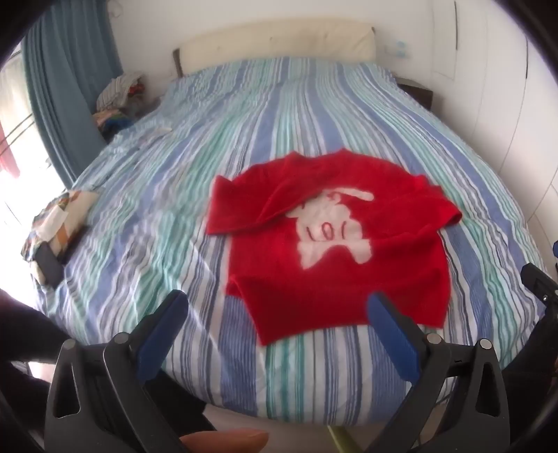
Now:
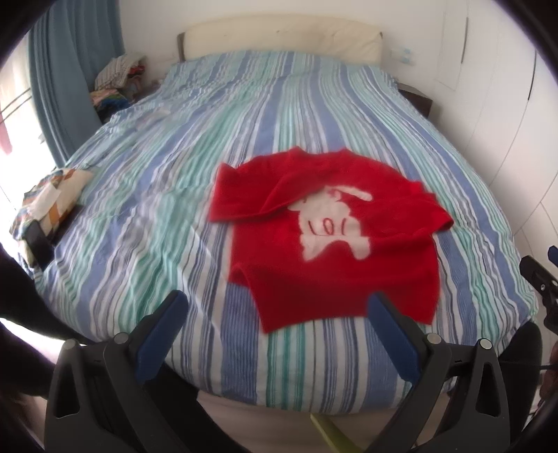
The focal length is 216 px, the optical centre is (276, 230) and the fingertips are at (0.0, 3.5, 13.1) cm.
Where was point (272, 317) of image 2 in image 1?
[270, 329]
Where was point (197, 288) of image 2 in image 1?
[195, 302]
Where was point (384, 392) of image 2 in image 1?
[390, 403]
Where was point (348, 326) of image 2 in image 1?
[351, 336]
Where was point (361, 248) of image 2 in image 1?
[362, 251]
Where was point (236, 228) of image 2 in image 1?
[233, 239]
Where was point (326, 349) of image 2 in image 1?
[327, 360]
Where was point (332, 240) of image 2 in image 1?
[332, 245]
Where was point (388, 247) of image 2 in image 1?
[391, 248]
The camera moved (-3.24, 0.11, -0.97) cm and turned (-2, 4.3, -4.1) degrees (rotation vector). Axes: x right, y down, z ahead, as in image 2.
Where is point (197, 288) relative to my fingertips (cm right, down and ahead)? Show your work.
Match in image 1: (195, 302)
Lens distortion: too large to triangulate
Estimated depth: about 30.8 cm
Right of the camera: about -12.1 cm
Down from the camera: about 8.9 cm
From the fingertips = (right, down, depth) - fingertips = (-12.1, 8.9, 30.8) - (0.0, 3.5, 13.1) = (-12.1, 5.4, 17.7) cm
Between the fingers? no
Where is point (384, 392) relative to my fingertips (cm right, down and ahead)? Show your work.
Match in image 1: (390, 403)
Lens distortion: large, but it mostly cancels out here
Corrected for the turn = (390, 403) rotated by (2, -4.3, 4.1) degrees = (356, 392)
Shift in x = 356 - 384 = -28 px
Pixels from centre = 356 - 276 = 80 px
Depth = (focal length * move right - pixels from centre * move ahead) / shift = (216 * (-3.24) - 80 * (-0.97)) / (-28) = (-699.84 - (-77.6)) / (-28) = -622.24 / (-28) = 22.2 cm
Right of the camera: about 16.1 cm
Down from the camera: about 24.0 cm
From the fingertips = (right, down, depth) - fingertips = (16.1, 24.0, 22.2) - (0.0, 3.5, 13.1) = (16.1, 20.5, 9.1) cm
Between the fingers? no
